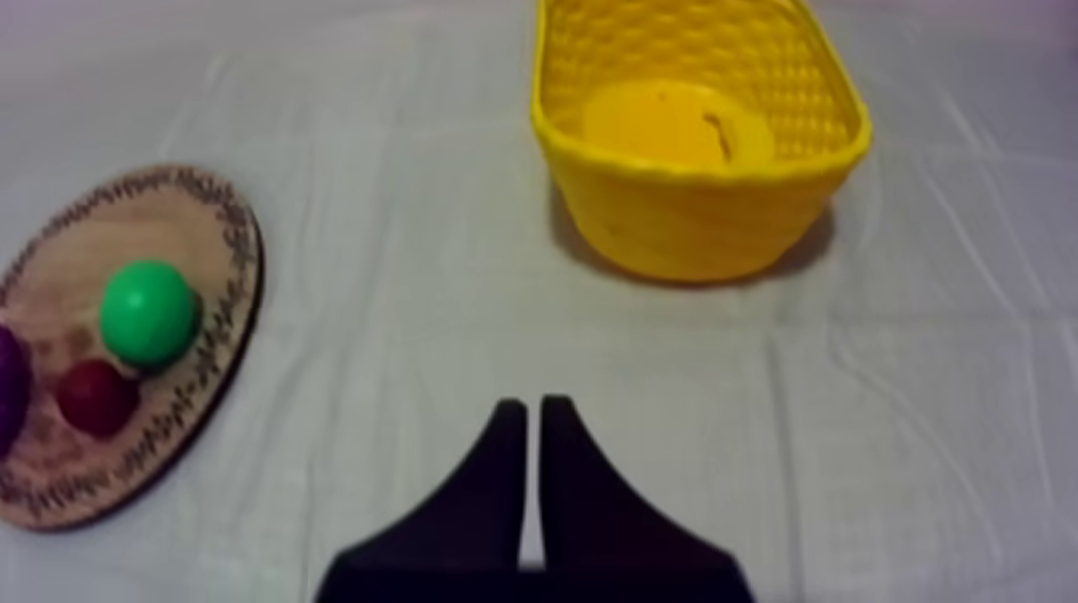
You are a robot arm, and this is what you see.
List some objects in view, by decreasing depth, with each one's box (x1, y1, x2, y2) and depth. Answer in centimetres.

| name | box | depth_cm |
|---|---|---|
| yellow basket | [531, 0, 871, 282] | 42.8 |
| green ball | [99, 260, 197, 367] | 31.0 |
| round wooden board | [0, 165, 261, 529] | 29.0 |
| red ball | [56, 359, 140, 439] | 28.6 |

